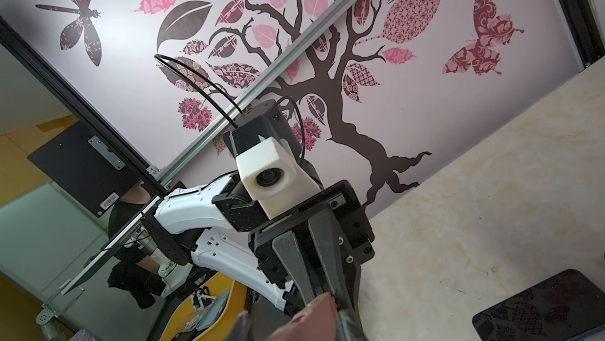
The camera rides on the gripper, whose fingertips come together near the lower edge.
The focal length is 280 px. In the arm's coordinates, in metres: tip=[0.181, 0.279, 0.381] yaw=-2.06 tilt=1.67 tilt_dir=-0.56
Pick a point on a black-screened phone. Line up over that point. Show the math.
Black-screened phone: at (564, 309)
Going straight down, the gripper lands at: (291, 327)
Error right in the image: about 0.157 m
Error up in the image: about 0.195 m
Image right, in the arm's axes = (cos(yaw), sin(yaw)) = (cos(-2.06), sin(-2.06)) = (-0.470, -0.883)
Image up, in the arm's axes = (-sin(yaw), cos(yaw)) = (0.883, -0.470)
Move = error right * image right + error up * image up = 0.157 * (-0.470, -0.883) + 0.195 * (0.883, -0.470) = (0.098, -0.230) m
New position = tip + move = (0.181, 0.279) + (0.098, -0.230) = (0.279, 0.049) m
Distance to move = sqrt(0.098^2 + (-0.230)^2) = 0.250 m
Already lined up (within 0.02 m)? 0.250 >= 0.02, so no
